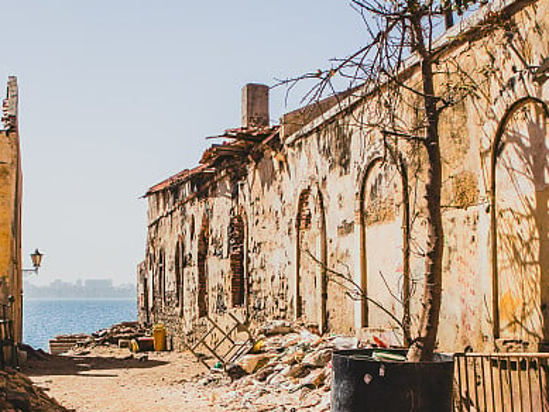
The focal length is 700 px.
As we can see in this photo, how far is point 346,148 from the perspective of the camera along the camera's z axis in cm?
1043

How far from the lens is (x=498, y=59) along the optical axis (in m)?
6.83

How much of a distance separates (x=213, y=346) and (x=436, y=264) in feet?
35.0

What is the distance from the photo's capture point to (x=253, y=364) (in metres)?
10.7

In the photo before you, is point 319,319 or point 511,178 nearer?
point 511,178

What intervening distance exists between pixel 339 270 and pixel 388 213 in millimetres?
1704

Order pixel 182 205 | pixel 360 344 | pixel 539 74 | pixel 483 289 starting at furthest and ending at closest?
pixel 182 205 → pixel 360 344 → pixel 483 289 → pixel 539 74

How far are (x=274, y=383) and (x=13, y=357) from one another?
8.10 meters

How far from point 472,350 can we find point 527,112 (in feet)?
7.83

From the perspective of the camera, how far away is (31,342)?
182 feet

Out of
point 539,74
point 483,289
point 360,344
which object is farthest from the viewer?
point 360,344

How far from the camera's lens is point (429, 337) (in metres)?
6.18

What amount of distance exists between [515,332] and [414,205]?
2.47m

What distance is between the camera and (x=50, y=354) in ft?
65.0

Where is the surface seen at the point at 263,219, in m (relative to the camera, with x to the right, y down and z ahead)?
(-0.24, 0.28, 14.18)

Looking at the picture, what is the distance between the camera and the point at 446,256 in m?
7.58

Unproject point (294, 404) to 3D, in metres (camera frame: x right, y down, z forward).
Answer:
(0.24, 2.43, 8.49)

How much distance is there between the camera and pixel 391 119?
28.5 feet

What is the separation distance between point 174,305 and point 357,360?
16555mm

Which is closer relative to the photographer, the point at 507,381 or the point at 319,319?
the point at 507,381

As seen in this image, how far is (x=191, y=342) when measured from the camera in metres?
19.1

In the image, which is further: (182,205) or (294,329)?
(182,205)

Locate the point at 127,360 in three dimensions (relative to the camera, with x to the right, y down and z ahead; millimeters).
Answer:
(-3789, 3993, 17747)
